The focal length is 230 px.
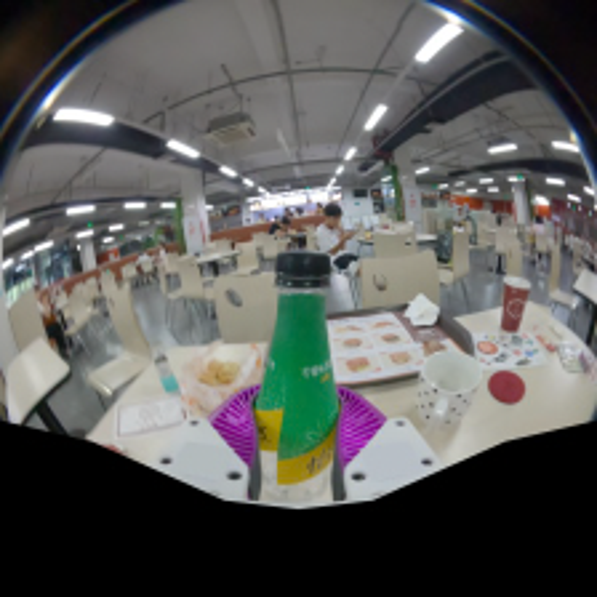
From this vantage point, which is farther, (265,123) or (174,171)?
(174,171)

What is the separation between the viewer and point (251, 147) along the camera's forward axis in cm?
537.8

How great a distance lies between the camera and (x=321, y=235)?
2.607 meters

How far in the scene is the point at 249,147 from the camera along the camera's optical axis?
5.364 m

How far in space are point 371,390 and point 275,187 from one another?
7.923m

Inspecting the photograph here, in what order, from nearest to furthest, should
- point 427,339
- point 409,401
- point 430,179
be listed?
point 409,401 → point 427,339 → point 430,179

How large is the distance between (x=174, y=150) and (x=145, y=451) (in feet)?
16.165

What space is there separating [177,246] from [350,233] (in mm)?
6362

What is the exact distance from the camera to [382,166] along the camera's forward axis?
664.9 cm

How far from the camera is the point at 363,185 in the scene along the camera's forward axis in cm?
700.4

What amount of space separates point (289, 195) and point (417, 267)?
714.2 centimetres

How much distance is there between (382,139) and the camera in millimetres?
5092

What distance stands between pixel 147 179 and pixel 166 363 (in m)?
7.193

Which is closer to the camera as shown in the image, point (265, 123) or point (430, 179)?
point (265, 123)

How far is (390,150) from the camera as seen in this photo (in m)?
5.419

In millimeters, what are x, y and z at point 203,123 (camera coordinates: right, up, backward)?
(-2008, 3621, -3505)

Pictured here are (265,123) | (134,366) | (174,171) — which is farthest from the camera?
(174,171)

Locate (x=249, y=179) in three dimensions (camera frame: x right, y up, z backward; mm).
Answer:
(-1652, 3815, -6779)

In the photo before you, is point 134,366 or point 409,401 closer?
point 409,401

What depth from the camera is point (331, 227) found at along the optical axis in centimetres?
256.4

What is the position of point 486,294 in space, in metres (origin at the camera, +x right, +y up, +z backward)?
(2.483, 0.036, -2.346)

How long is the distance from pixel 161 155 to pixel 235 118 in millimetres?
1644

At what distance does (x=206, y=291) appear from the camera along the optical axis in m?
2.135
